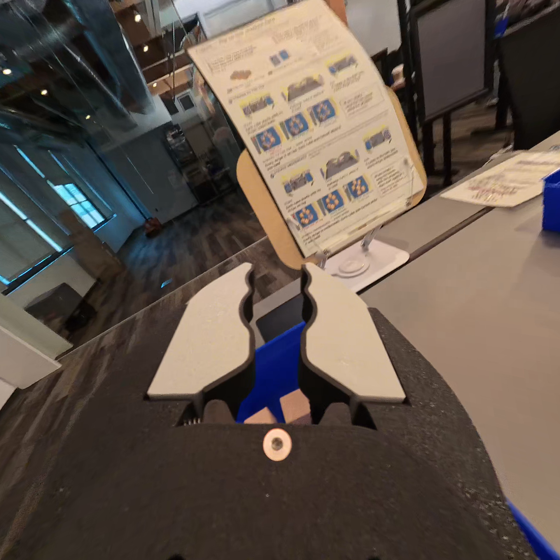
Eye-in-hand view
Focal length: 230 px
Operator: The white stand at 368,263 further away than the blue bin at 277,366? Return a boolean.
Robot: True
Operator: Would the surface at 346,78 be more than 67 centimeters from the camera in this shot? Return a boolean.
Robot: False
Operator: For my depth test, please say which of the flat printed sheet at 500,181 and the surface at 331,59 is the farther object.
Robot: The more distant is the flat printed sheet at 500,181.
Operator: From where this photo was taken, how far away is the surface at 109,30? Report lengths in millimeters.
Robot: The camera is 3089 millimeters from the surface at 109,30.
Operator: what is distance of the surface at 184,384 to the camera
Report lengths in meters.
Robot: The surface at 184,384 sits about 0.065 meters away.
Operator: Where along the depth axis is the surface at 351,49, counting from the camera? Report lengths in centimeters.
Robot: That's 43.0 centimeters.
